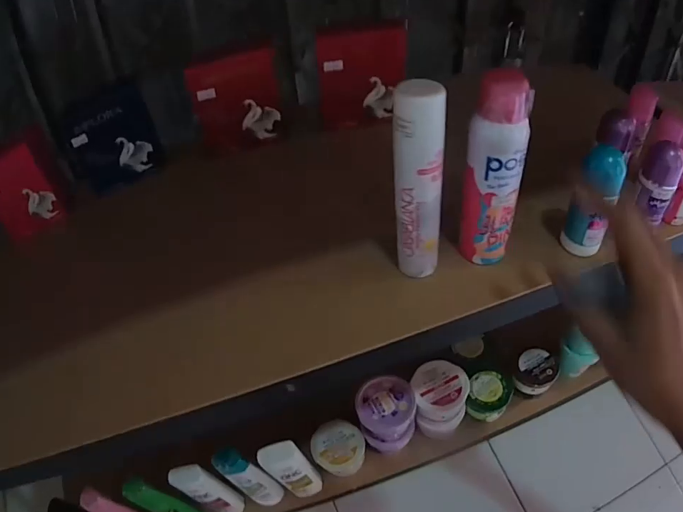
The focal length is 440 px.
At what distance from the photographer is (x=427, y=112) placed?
0.26 meters

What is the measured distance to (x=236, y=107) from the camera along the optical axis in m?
0.48

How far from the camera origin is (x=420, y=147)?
0.905 ft

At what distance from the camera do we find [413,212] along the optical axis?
31.9cm

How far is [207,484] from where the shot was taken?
54.3 cm

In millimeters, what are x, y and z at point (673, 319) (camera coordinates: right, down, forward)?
(167, 30, 175)

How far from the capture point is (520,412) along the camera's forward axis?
2.123 feet

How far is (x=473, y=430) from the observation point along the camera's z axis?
0.65 metres

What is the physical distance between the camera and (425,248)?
0.35m

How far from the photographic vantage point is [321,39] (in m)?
0.59
